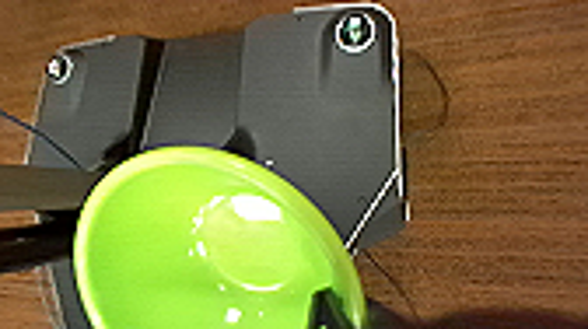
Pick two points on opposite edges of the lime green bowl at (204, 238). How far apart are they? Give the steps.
Physical size: about 10.9 cm
Edges: (75, 238), (337, 238)
Size in the image = 337 - 75 = 262 px
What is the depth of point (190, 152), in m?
0.13
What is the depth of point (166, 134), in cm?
54.9
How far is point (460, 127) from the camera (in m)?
0.55
